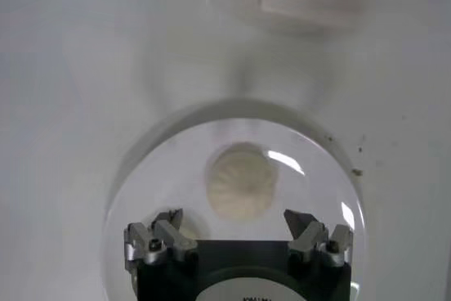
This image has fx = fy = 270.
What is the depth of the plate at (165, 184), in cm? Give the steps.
True span ≈ 29.4 cm
Edges: (109, 210), (361, 209)
Span in the image = √((361 - 109)² + (210 - 209)²) = 252 px
Depth = focal length × true span / span in the image = 270 × 29.4 / 252 = 31.5 cm
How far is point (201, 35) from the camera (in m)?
0.319
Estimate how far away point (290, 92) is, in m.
0.334
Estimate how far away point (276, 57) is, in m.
0.330
